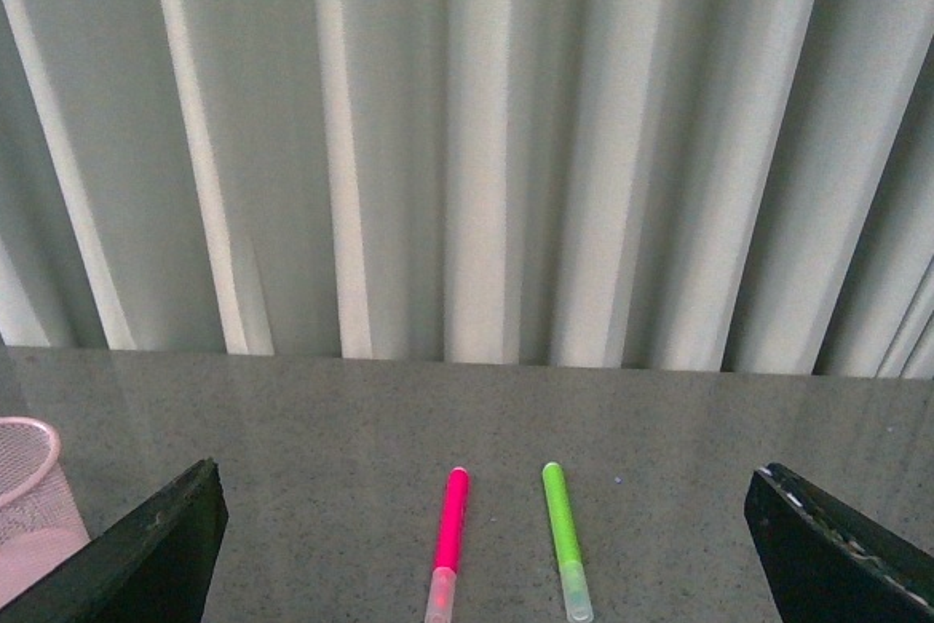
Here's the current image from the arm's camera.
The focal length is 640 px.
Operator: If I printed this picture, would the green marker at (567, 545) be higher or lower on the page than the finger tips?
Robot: lower
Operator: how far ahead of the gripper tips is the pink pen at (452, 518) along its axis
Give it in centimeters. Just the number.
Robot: 25
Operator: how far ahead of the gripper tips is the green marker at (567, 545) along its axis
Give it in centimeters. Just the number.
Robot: 22
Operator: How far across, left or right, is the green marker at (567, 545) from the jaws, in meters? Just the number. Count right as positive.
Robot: 0.09
